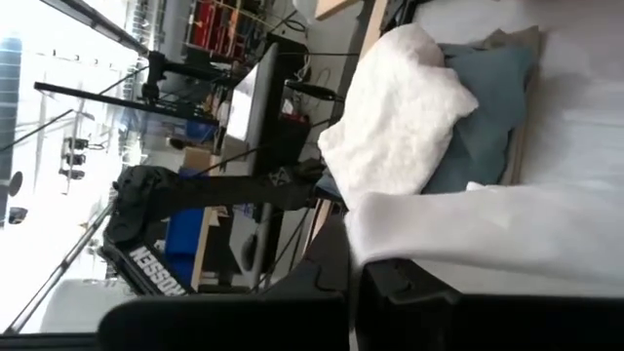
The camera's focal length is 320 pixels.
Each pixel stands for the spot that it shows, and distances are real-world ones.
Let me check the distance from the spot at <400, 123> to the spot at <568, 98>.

Around 162 millimetres, point to point.

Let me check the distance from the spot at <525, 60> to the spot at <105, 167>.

Around 3841 millimetres, point to point.

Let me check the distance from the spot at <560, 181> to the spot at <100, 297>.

Around 3291 millimetres, point to point.

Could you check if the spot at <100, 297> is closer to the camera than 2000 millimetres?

No.

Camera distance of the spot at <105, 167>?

It's about 3288 millimetres away.

